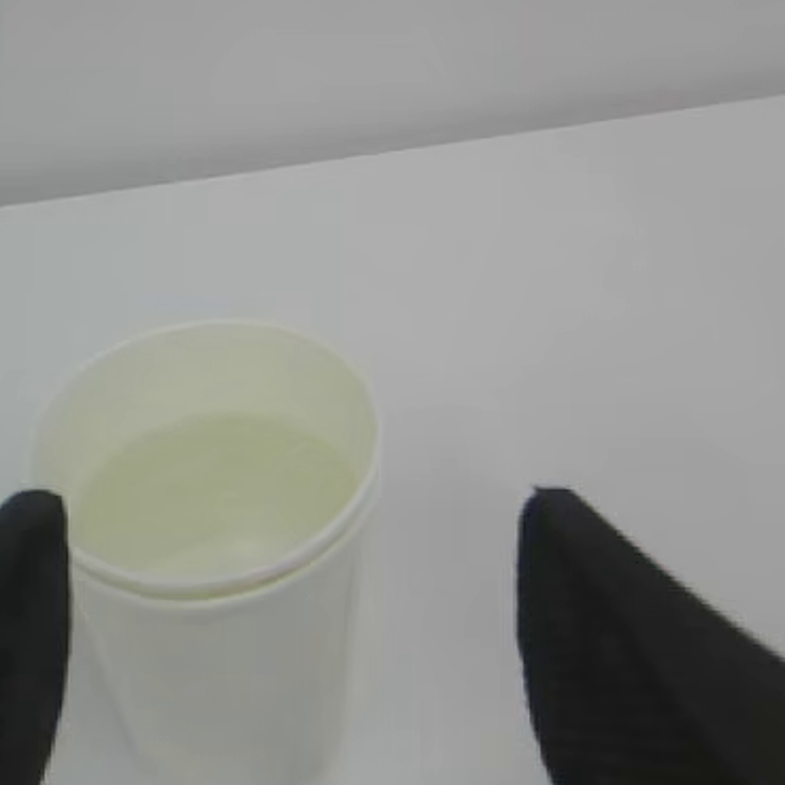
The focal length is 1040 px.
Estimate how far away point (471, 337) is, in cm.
36.3
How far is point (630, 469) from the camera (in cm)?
30.7
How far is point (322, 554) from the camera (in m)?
0.18
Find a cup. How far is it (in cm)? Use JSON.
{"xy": [207, 454], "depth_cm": 23.8}
